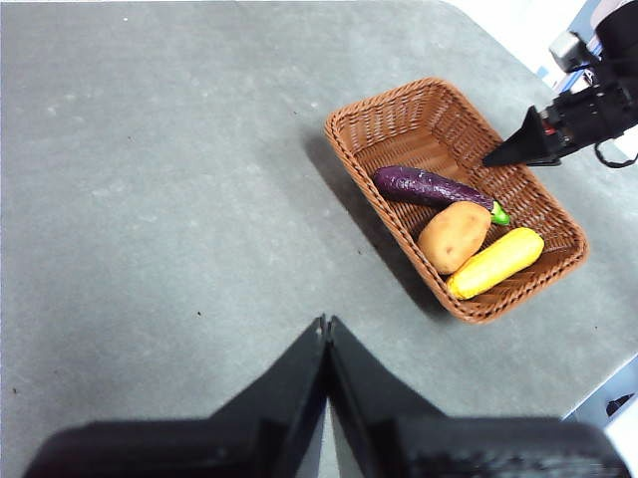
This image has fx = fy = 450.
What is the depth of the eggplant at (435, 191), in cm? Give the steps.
True span ≈ 16.2 cm
Endpoints: (373, 177), (501, 206)
Span in the image = sqrt((501 - 373)^2 + (206 - 177)^2) = 131 px
Depth = focal length * true span / span in the image = 450 * 16.2 / 131 = 55.6 cm
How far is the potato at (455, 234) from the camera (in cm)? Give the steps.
True span ≈ 5.7 cm
Endpoints: (436, 215), (473, 252)
Span in the image = sqrt((473 - 436)^2 + (252 - 215)^2) = 52 px
Depth = focal length * true span / span in the image = 450 * 5.7 / 52 = 49.3 cm
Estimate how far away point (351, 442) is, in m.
0.09
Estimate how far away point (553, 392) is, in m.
0.47
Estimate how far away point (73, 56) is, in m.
0.57
